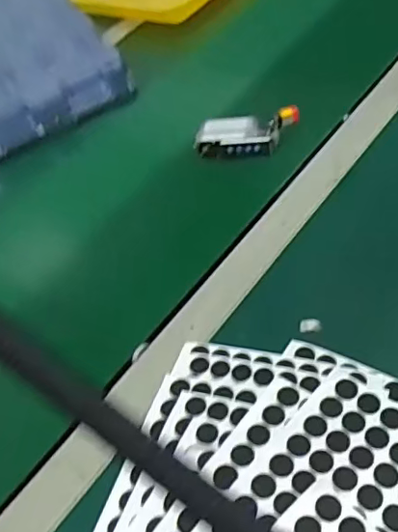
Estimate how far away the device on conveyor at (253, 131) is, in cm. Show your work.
Endpoints: (194, 140), (298, 122)
Actual size: about 10.6 cm
Size in the image = sqrt((298 - 194)^2 + (140 - 122)^2) = 106 px
Focal length: about 560 px
Depth = focal length * actual size / size in the image = 560 * 10.6 / 106 = 56.0 cm
